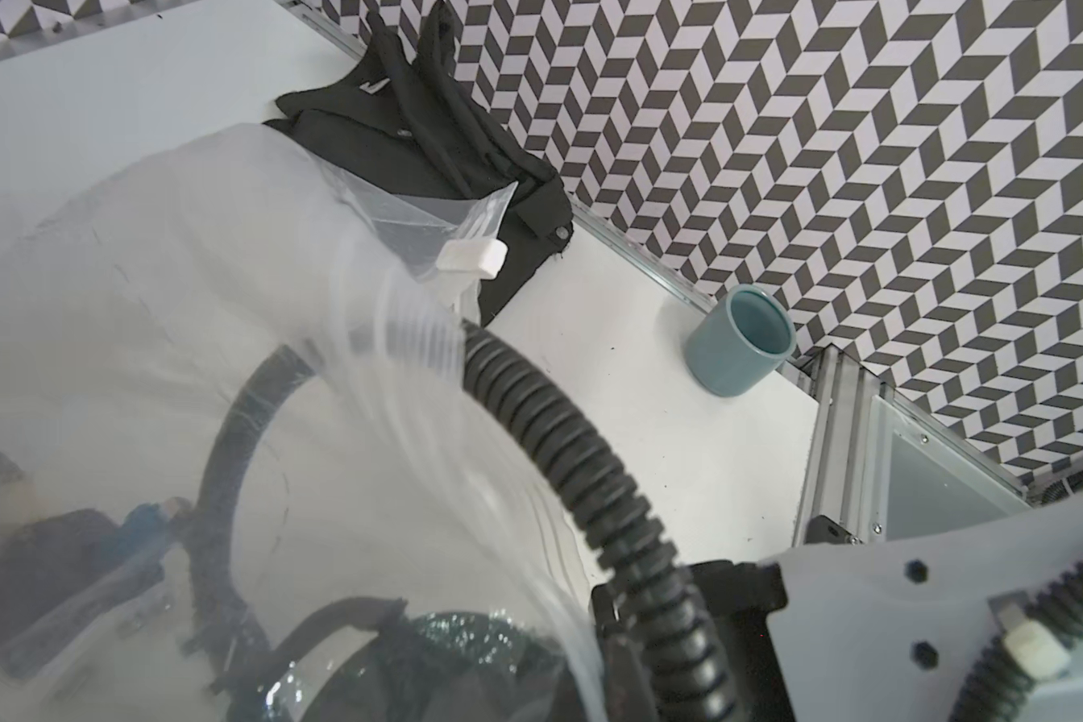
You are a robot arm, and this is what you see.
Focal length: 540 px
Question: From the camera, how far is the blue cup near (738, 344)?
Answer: Roughly 0.455 m from the viewpoint.

